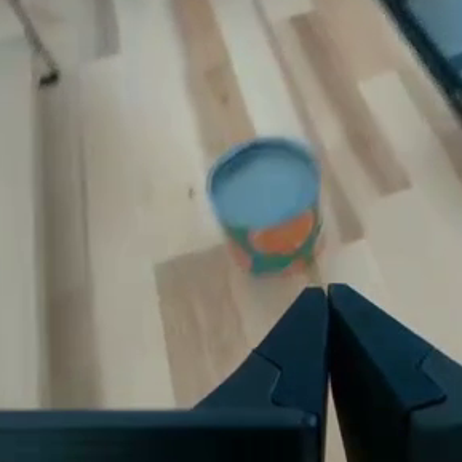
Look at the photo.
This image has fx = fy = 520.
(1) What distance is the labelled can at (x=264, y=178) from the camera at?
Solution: 0.298 m.
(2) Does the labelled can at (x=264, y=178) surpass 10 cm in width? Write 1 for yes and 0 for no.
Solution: 0
